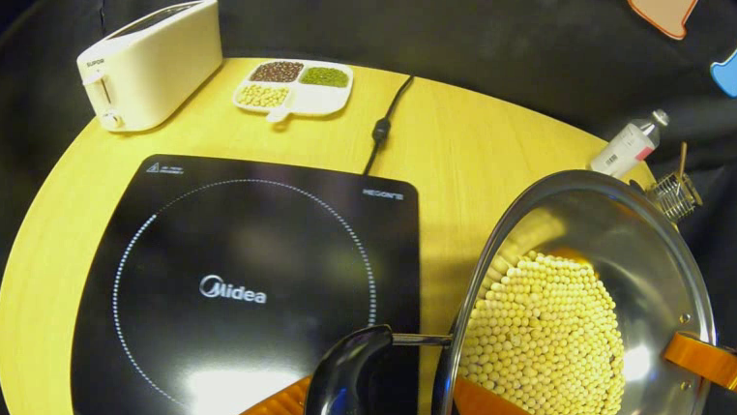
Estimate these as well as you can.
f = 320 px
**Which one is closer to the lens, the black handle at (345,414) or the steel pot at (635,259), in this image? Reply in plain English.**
I'd say the black handle.

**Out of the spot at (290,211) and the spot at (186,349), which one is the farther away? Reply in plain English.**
The more distant is the spot at (290,211).

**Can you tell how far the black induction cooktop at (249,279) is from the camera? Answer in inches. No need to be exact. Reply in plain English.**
It's 8 inches away.

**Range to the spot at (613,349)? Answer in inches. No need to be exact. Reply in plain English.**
Maybe 6 inches.

